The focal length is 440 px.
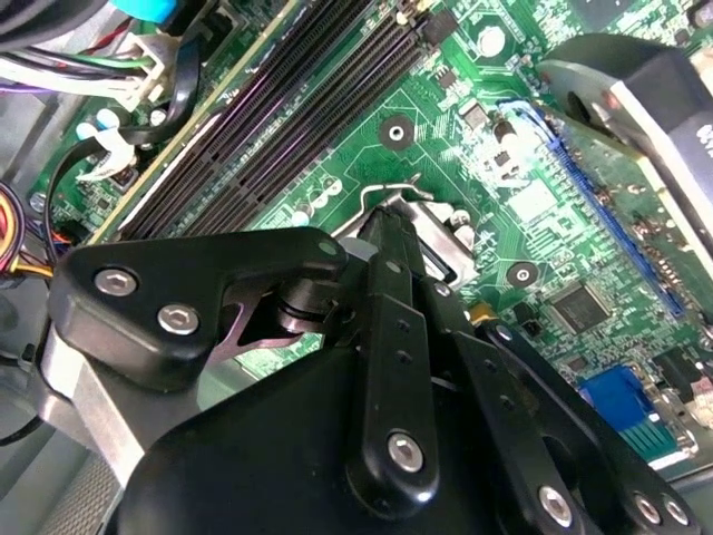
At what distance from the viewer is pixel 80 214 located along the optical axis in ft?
0.576

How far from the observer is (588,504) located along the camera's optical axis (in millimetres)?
85

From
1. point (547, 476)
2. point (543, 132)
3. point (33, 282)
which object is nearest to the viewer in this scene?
point (547, 476)

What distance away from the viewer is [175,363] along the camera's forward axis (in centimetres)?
6.9

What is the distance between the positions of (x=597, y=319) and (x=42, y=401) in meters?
0.188

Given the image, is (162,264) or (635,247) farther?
(635,247)

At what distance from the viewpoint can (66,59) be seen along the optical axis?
0.107 meters

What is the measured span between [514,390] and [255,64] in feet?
0.345

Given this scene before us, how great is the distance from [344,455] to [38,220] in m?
0.170

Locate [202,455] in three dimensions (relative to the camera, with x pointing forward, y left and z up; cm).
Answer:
(5.7, 2.0, -2.5)

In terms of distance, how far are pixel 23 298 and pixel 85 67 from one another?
15.5 cm

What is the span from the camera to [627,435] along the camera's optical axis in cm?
17.7

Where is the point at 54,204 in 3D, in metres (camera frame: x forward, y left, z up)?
(0.174, 0.120, 0.024)

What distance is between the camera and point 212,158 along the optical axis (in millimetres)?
154

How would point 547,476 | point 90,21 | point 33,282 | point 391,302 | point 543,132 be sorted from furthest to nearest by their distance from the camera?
point 33,282, point 90,21, point 543,132, point 391,302, point 547,476

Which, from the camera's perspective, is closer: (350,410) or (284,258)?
(350,410)

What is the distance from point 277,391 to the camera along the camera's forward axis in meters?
0.071

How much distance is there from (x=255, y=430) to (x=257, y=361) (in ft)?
0.507

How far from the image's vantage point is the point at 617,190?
11.0cm

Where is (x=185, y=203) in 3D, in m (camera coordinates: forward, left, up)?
(0.164, 0.064, 0.023)

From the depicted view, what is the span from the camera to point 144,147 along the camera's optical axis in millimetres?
146

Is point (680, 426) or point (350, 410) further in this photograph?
point (680, 426)

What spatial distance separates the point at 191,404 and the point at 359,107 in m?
0.105
